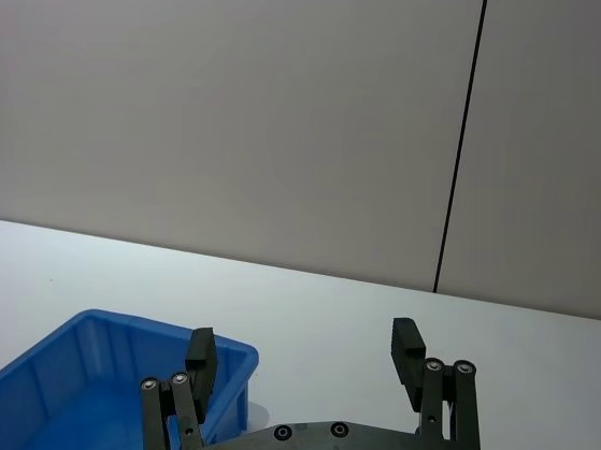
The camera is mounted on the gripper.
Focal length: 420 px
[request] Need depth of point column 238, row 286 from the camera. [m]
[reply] 0.565 m
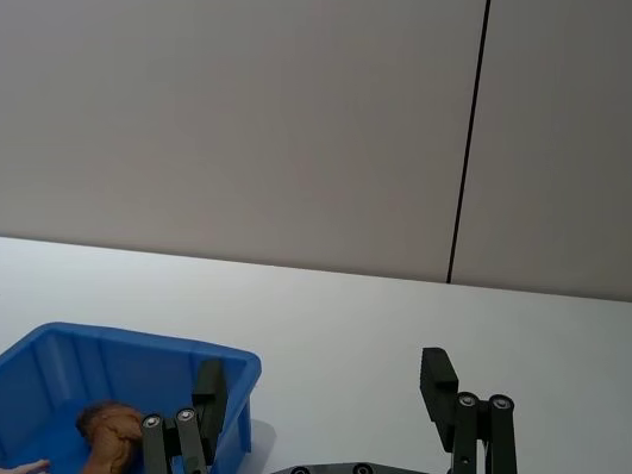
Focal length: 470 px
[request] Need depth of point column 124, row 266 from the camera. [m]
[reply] 0.582 m
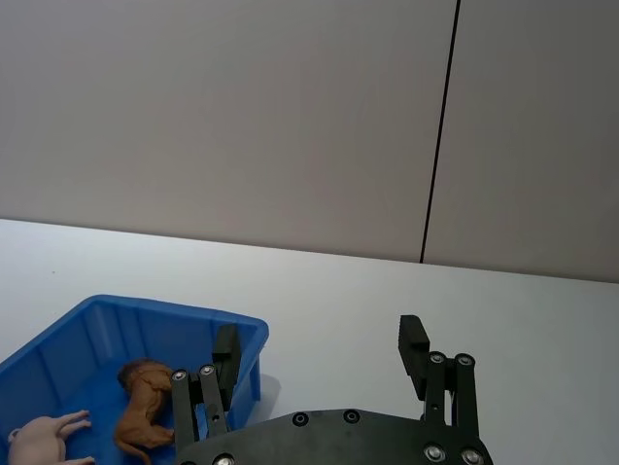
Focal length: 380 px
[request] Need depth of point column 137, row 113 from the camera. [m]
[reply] 0.548 m
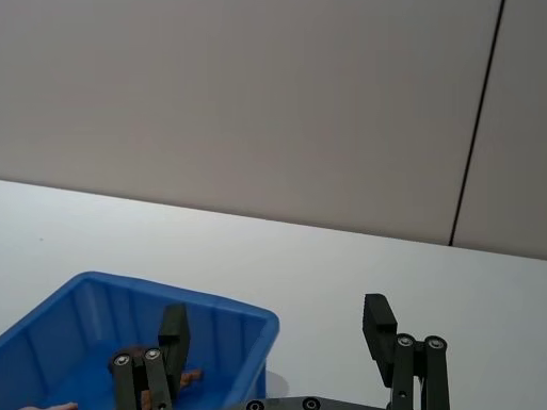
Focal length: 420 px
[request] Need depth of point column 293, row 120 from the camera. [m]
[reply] 0.517 m
